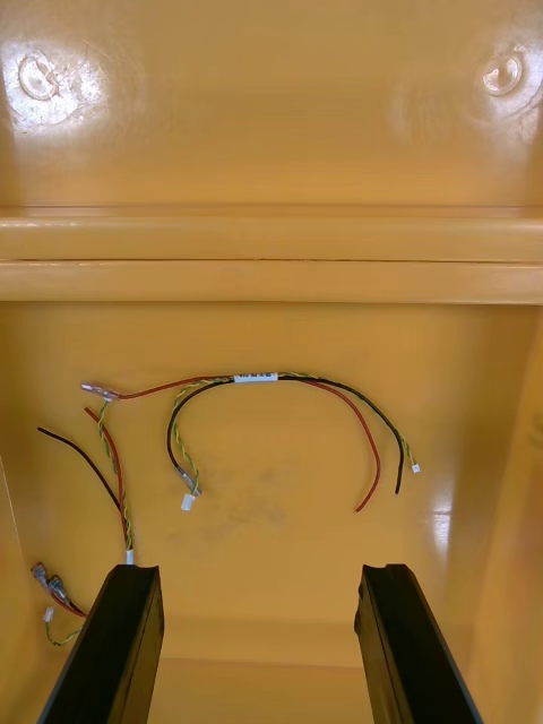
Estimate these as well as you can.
Along the camera's viewing axis, the surface at (302, 518) is 0.276 metres out.
The vector from the surface at (238, 253) to the surface at (257, 558) has a length of 0.207 metres.
The distance from the camera to the surface at (238, 253) is 0.162 metres.
Measured from the camera, the surface at (449, 421) is 0.252 metres away.
The Euclidean distance from the surface at (302, 518) to the surface at (269, 431) measures 0.063 metres.
As the crow flies, the surface at (449, 421) to the surface at (411, 359) is 0.045 metres.
